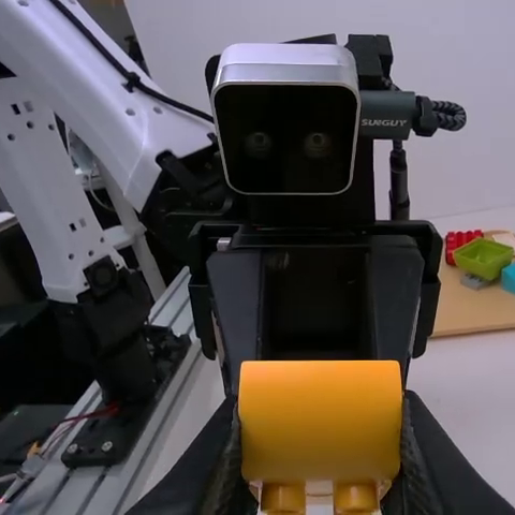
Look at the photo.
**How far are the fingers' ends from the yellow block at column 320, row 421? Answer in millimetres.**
17 millimetres.

